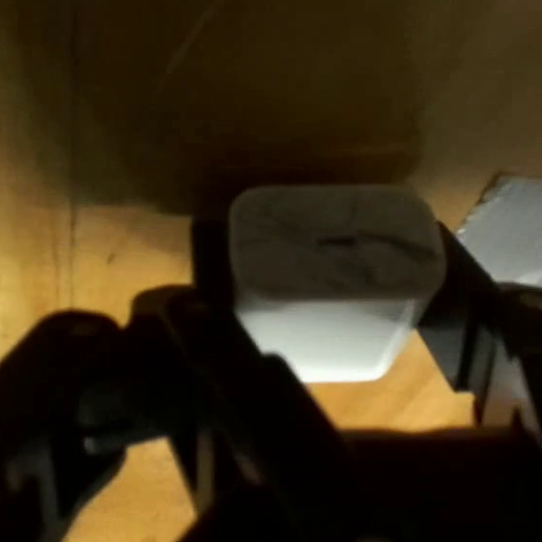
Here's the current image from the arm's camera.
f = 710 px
To grasp the adaptor, the gripper must open about 0.04 metres.
The adaptor is at a depth of 0.14 metres.
